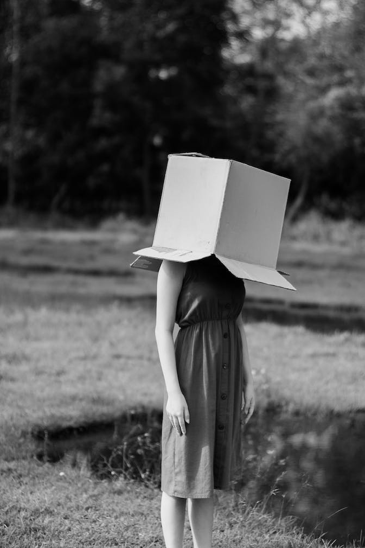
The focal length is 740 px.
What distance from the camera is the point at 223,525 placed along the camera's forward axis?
440 cm

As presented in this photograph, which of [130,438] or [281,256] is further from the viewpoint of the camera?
[281,256]

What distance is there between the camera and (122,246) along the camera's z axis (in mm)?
21455

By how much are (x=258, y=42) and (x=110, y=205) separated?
11.0m

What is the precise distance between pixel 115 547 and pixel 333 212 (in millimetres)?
29349

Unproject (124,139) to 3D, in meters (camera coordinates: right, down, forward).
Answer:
(-2.67, -6.19, 34.18)

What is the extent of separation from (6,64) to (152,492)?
30.3 meters

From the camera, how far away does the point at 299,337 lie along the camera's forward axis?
373 inches

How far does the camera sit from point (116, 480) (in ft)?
16.5

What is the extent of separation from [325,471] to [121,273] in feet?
36.2

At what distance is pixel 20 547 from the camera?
12.8 feet

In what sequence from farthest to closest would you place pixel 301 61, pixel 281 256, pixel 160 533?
1. pixel 301 61
2. pixel 281 256
3. pixel 160 533

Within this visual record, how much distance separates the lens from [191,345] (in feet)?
11.6

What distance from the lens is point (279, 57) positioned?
35576 mm

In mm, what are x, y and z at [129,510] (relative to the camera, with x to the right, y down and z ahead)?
(-323, 1438, 4515)

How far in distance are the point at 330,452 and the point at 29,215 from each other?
1053 inches

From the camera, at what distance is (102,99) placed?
32.7 m

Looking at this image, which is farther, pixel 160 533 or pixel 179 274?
pixel 160 533

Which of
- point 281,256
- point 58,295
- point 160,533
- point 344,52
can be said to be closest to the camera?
point 160,533

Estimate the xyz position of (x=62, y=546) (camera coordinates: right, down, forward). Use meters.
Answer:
(-0.64, 1.45, 3.95)

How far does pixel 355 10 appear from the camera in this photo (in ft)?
73.0

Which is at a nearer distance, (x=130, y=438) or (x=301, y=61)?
(x=130, y=438)

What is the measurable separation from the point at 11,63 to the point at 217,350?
3162 centimetres
